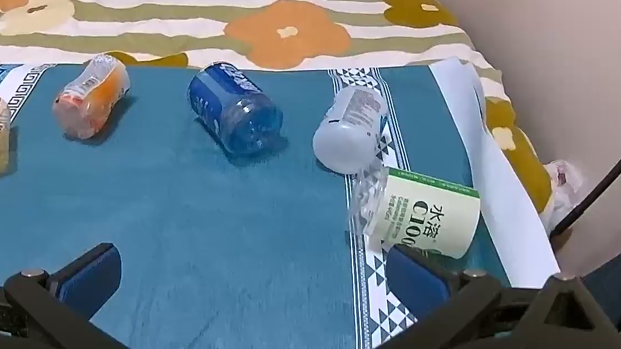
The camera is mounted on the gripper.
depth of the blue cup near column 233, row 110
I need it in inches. Depth: 14.4 in.
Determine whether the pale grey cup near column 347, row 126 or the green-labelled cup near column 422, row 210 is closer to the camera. It's the green-labelled cup.
